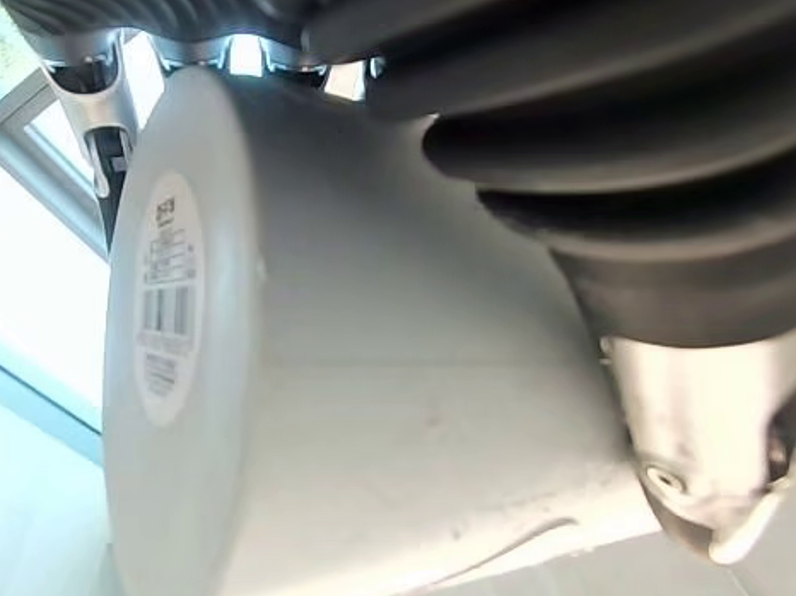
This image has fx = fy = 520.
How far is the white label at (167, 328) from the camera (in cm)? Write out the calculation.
Actual size ≈ 4.2 cm
Endpoints: (161, 424), (177, 175)
Size in the image = √((177 - 161)² + (424 - 175)²) = 250 px
Distance from the camera = focal length × actual size / size in the image = 520 × 4.2 / 250 = 8.7 cm
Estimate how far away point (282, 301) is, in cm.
6.8
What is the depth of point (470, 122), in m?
0.064
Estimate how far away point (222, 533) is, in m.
0.064
